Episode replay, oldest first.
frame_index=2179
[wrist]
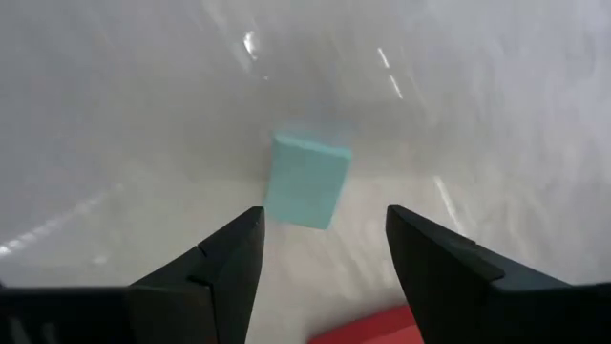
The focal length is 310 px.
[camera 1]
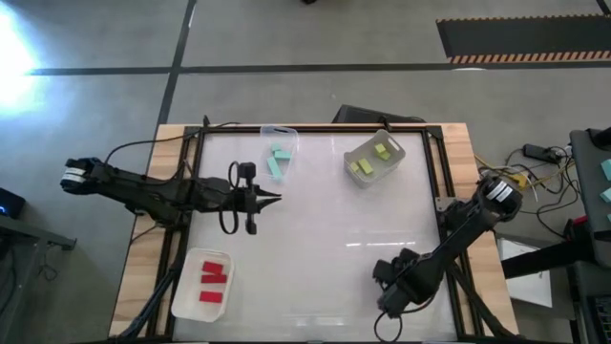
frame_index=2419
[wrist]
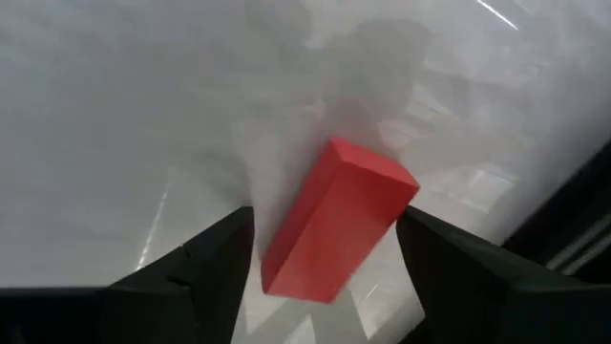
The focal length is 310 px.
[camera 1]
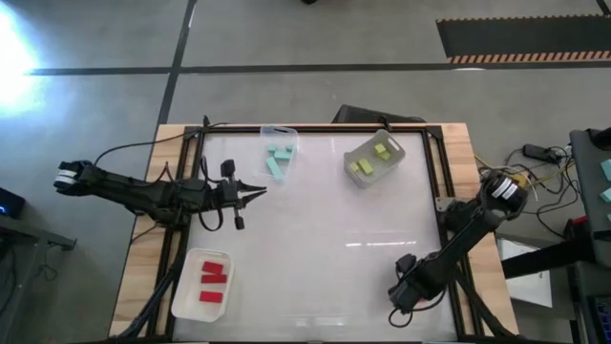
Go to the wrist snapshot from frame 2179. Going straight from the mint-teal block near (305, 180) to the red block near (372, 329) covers 3.3 in.
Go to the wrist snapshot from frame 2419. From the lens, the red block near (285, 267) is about 4.3 in away.
